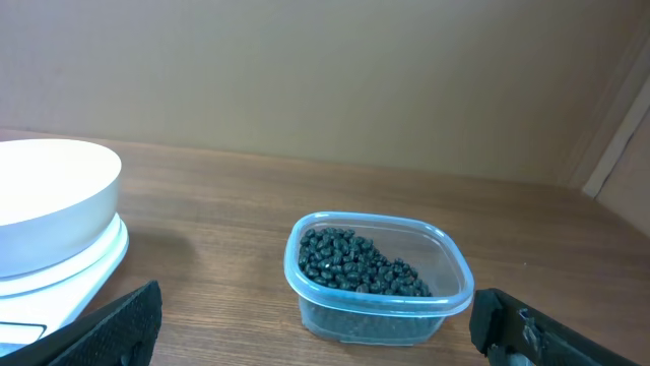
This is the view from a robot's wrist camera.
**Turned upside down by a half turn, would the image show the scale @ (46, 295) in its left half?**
No.

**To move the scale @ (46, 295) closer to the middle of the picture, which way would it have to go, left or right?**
Right.

